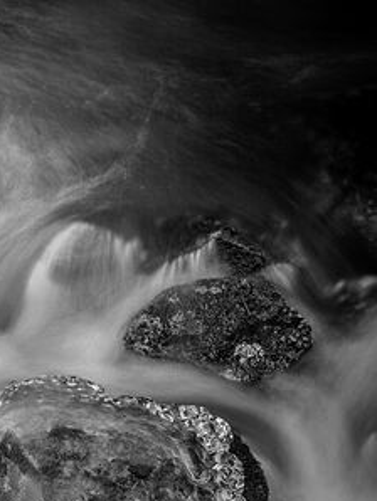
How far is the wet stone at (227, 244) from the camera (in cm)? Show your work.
Opposite edges: (147, 231), (268, 263)
Physical size: about 21.1 cm
Size in pixels = sqrt((268 - 147)^2 + (263 - 231)^2) = 125 px
Focal length: about 1980 px
Depth = focal length * physical size / size in pixels = 1980 * 21.1 / 125 = 334.2 cm
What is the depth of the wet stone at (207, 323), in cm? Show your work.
Opposite edges: (152, 303), (311, 347)
Physical size: about 27.0 cm
Size in pixels = sqrt((311 - 152)^2 + (347 - 303)^2) = 165 px
Depth = focal length * physical size / size in pixels = 1980 * 27.0 / 165 = 324.0 cm
